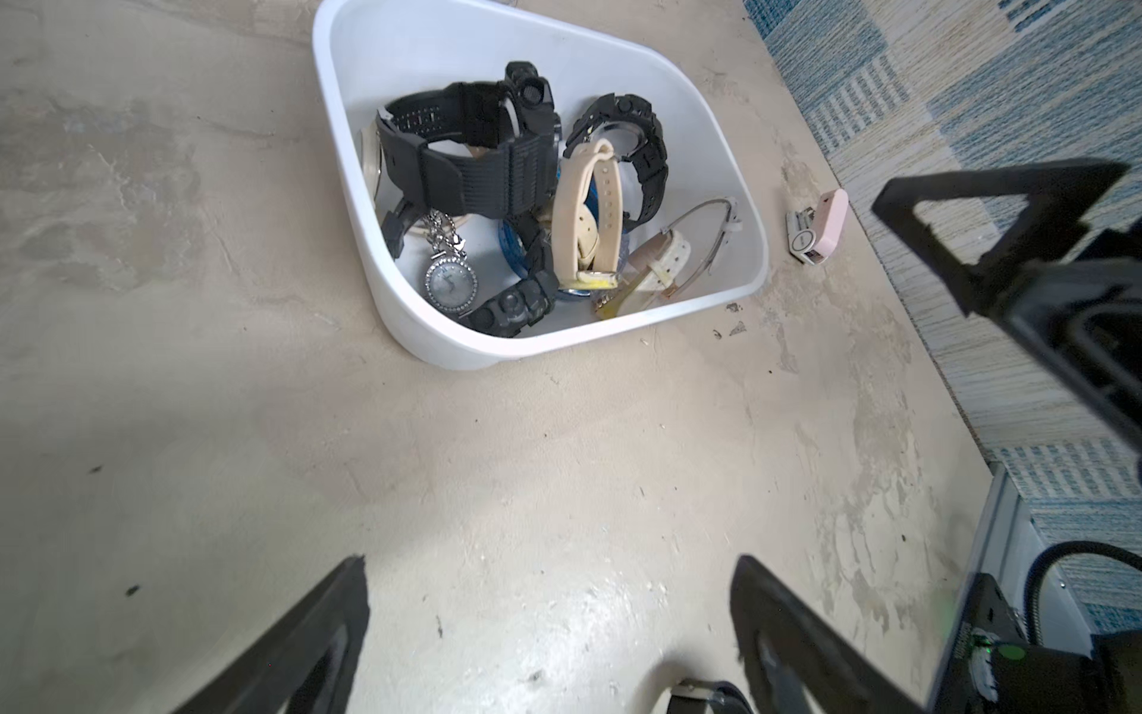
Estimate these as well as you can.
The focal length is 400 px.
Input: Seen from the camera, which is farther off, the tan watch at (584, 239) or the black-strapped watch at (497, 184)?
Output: The tan watch lies farther out.
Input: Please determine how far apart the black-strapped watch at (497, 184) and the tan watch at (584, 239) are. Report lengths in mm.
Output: My estimate is 52 millimetres.
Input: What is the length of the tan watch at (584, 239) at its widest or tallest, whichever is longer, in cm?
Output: Maybe 6.5 centimetres.
